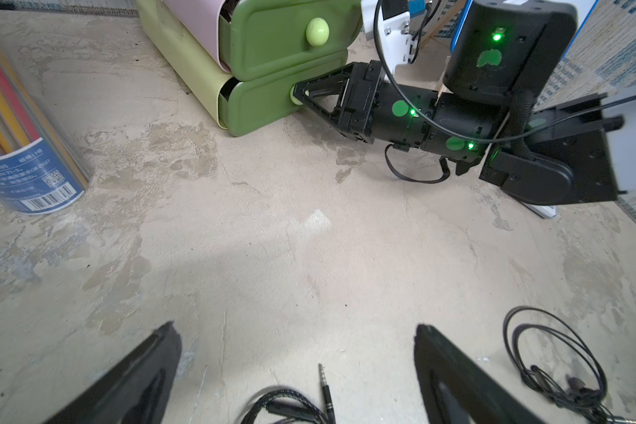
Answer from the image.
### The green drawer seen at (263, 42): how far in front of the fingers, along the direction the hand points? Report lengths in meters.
0.206 meters

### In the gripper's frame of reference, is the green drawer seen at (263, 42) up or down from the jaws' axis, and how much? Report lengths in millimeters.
105 millimeters up

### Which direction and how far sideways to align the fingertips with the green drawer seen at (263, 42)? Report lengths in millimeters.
34 millimeters left

